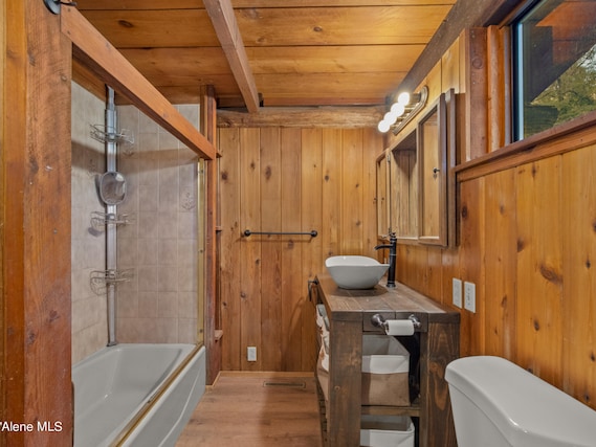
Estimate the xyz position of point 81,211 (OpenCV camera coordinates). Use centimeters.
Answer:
(-144, -8, 188)

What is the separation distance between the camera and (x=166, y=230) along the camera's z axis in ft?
7.10

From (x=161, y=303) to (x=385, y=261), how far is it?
1737 millimetres

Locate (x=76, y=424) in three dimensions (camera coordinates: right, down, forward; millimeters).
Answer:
(-1313, 1190, 1683)

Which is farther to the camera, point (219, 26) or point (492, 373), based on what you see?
point (219, 26)

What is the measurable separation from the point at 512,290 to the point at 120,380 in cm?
239

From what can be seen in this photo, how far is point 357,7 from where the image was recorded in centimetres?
140

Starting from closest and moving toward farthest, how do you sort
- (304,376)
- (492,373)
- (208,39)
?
(492,373)
(208,39)
(304,376)

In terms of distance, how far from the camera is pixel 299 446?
5.29 feet

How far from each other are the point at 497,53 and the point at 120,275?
100 inches

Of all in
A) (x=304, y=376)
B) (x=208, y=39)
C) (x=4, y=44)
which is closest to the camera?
(x=4, y=44)

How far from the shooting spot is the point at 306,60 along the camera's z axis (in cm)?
181

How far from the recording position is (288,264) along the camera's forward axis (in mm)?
2356

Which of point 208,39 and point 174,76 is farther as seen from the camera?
point 174,76

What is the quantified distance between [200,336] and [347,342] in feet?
4.30

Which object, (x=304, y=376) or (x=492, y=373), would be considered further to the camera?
(x=304, y=376)

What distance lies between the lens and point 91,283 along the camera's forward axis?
197 cm

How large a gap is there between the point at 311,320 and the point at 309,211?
881mm

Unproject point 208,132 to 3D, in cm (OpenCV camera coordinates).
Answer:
(-66, -67, 211)

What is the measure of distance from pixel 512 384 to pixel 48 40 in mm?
1478

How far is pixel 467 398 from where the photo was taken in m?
0.78

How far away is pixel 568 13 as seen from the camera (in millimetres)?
948

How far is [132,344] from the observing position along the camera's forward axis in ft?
7.00
